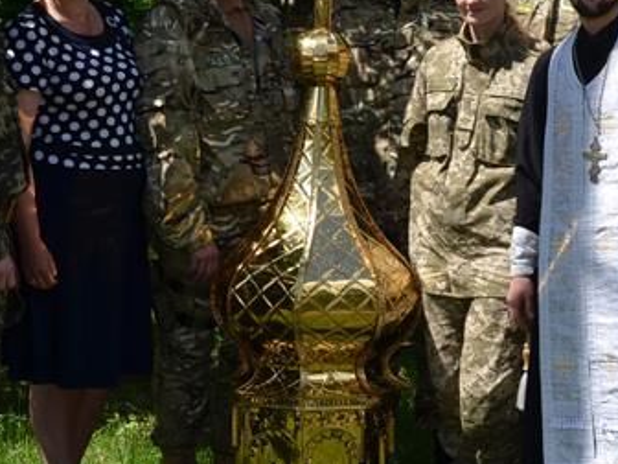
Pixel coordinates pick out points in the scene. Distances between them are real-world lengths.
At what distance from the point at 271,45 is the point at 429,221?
35.2 inches

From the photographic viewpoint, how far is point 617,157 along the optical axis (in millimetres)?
5012

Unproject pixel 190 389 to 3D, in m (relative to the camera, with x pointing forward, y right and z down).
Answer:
(5.75, -0.42, 0.56)

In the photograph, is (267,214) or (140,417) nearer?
(267,214)

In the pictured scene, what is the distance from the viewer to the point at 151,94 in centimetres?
546

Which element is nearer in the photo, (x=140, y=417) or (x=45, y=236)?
(x=45, y=236)

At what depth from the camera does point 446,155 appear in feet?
18.1

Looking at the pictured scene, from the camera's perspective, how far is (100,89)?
5418 millimetres

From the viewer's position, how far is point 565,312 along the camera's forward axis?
511 centimetres

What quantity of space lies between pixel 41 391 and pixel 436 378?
1.39m

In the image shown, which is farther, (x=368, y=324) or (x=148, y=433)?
(x=148, y=433)

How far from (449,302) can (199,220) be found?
0.91 meters

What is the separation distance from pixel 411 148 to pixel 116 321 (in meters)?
1.18

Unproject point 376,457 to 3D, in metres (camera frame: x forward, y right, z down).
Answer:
(5.69, 0.24, 0.80)

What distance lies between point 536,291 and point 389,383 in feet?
2.48

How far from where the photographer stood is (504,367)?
211 inches

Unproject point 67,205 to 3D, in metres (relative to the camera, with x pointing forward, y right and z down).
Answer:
(5.44, -0.81, -0.09)

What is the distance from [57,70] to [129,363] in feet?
3.44

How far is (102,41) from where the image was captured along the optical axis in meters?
5.50

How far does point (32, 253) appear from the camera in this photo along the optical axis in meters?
5.33

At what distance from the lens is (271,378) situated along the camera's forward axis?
5571mm
